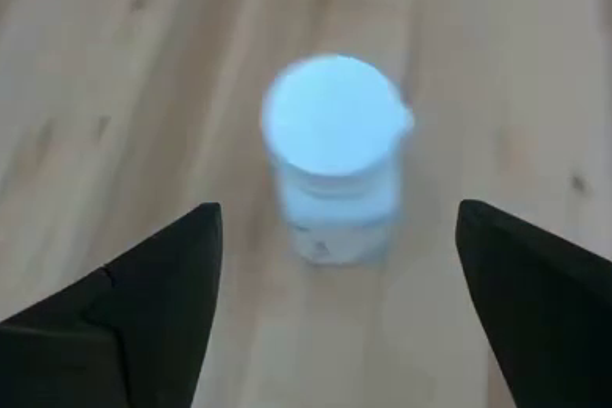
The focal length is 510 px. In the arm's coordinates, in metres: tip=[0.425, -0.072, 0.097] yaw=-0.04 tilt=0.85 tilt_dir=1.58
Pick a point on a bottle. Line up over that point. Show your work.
Bottle: pixel (331, 170)
Spot straight below the gripper: (333, 311)
Offset right in the image ≈ -0.001 m
Offset up in the image ≈ 0.021 m
Image right, in the arm's axes = (cos(yaw), sin(yaw)) = (cos(-0.04), sin(-0.04)) = (0.999, -0.040)
Image up, in the arm's axes = (-sin(yaw), cos(yaw)) = (0.040, 0.999)
Move = offset right × image right + offset up × image up = -0.001 × (0.999, -0.040) + 0.021 × (0.040, 0.999) = (0.000, 0.021) m
Goal = tip + move = (0.425, -0.072) + (0.000, 0.021) = (0.425, -0.051) m
Distance to move = √(0.000² + 0.021²) = 0.021 m
Already lined up (within 0.02 m)? 0.021 ≥ 0.02, so no
